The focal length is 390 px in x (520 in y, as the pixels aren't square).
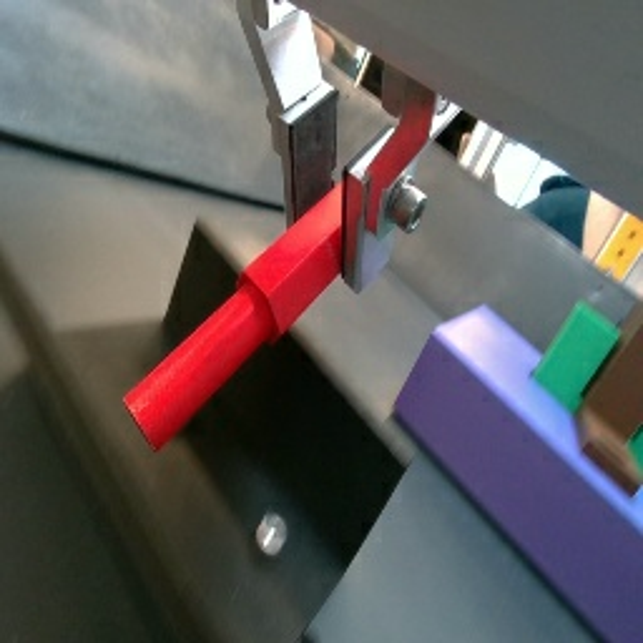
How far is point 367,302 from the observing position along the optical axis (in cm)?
41.5

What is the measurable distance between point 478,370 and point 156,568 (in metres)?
0.194

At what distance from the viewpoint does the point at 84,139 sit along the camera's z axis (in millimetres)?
273

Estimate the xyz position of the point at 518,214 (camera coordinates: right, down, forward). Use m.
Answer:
(0.272, -0.106, 0.518)

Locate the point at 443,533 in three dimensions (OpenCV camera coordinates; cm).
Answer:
(6.8, 8.4, 20.5)

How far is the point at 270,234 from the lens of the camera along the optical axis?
393 millimetres

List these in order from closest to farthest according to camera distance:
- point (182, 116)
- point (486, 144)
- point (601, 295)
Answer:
point (182, 116) → point (601, 295) → point (486, 144)

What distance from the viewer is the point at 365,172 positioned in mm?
115

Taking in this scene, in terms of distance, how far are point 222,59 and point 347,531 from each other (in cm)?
39.7

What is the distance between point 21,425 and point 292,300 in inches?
3.60

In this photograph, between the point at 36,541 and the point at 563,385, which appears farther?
the point at 563,385

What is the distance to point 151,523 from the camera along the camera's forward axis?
118mm

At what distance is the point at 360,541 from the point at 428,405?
12.5 cm

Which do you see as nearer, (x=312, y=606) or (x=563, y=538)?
(x=312, y=606)

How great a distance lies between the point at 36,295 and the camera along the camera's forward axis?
166 millimetres

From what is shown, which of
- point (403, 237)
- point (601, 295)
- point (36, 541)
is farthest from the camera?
point (403, 237)

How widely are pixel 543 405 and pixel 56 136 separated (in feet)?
1.160

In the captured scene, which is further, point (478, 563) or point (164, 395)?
point (478, 563)

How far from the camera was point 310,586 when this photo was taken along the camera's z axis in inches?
5.15

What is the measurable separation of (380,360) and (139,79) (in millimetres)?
264

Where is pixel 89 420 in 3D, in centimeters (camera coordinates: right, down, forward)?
(-7.6, 2.5, 13.2)

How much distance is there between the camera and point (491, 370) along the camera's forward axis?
254mm

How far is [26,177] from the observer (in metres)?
0.225
